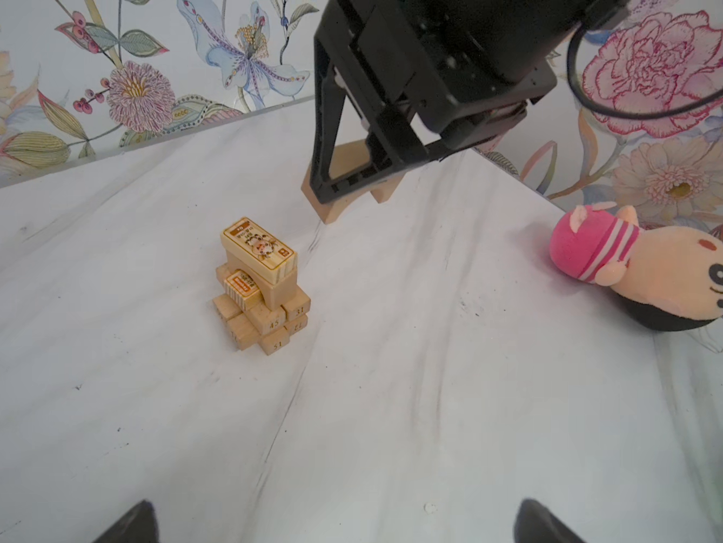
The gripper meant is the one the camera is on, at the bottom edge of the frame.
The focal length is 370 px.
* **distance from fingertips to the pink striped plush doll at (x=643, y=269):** 0.443 metres
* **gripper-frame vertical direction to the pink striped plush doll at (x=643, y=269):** down
